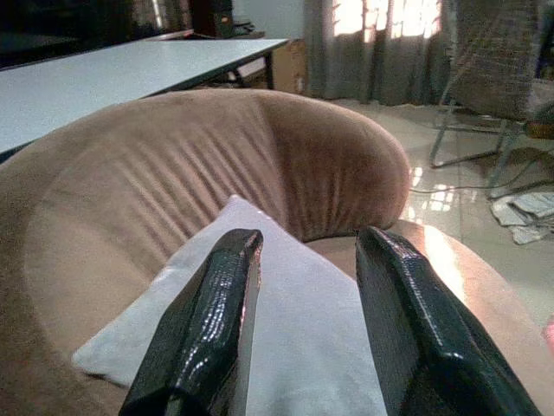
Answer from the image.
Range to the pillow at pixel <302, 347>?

The depth is 0.308 meters.

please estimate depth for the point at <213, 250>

Roughly 0.082 meters.

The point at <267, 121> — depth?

It's 0.732 meters away.

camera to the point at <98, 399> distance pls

Estimated at 0.265 meters.

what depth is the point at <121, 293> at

I'd estimate 0.374 meters.

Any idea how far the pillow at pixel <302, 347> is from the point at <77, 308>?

Around 0.207 meters, point to point.

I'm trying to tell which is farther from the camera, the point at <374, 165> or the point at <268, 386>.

I'd go with the point at <374, 165>.

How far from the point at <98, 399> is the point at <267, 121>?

Around 0.579 meters, point to point.

